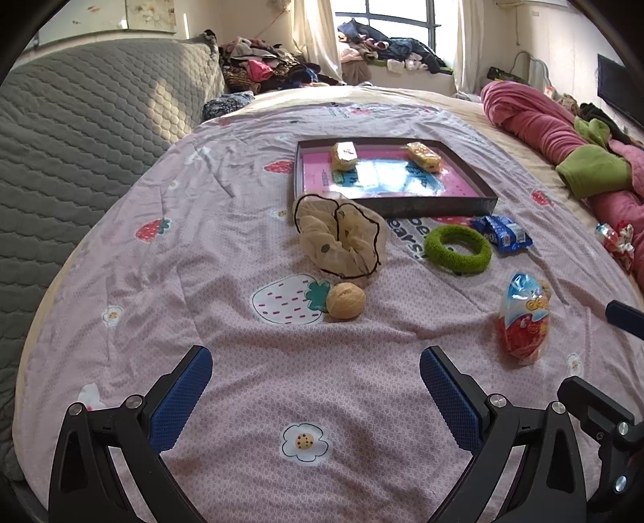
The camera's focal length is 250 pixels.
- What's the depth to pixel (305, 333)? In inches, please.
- I'd say 7.9 inches.
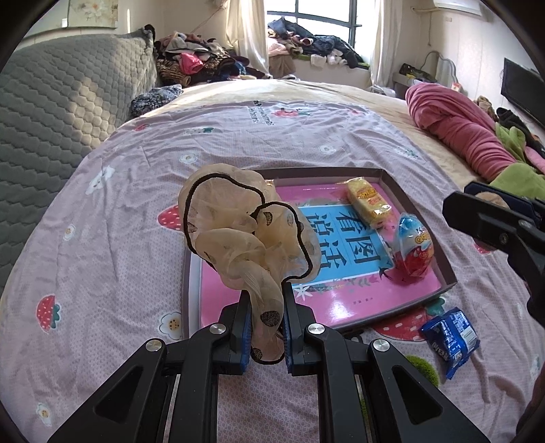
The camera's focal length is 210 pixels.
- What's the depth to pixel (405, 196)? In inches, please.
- I'd say 10.8 inches.
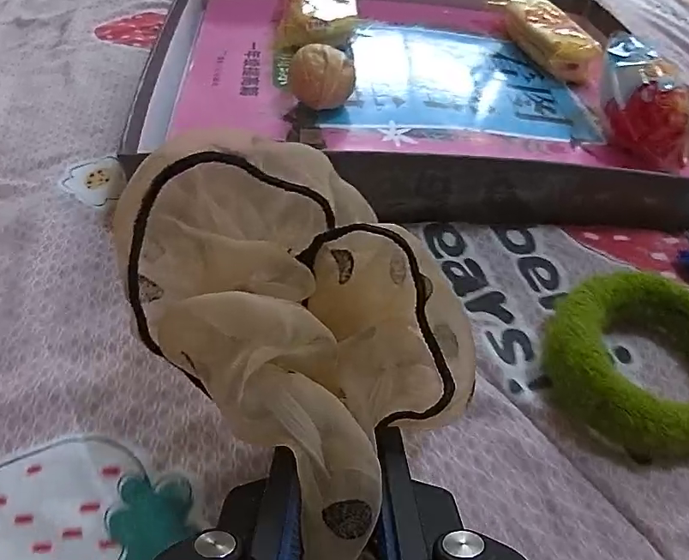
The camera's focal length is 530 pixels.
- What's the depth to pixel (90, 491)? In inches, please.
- I'd say 4.9 inches.
